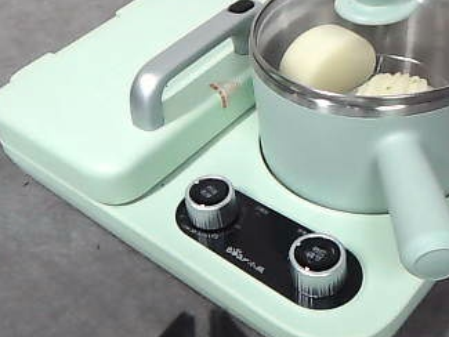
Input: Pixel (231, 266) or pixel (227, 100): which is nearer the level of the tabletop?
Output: pixel (231, 266)
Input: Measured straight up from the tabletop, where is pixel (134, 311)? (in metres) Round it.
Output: 0.00 metres
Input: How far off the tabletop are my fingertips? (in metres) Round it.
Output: 0.25 metres
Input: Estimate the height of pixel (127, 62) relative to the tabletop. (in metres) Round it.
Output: 0.09 metres
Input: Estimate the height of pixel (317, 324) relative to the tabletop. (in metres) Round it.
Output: 0.06 metres
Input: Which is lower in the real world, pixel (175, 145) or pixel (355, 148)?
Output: pixel (175, 145)
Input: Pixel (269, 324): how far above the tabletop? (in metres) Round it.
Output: 0.05 metres
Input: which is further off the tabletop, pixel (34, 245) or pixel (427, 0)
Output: pixel (427, 0)
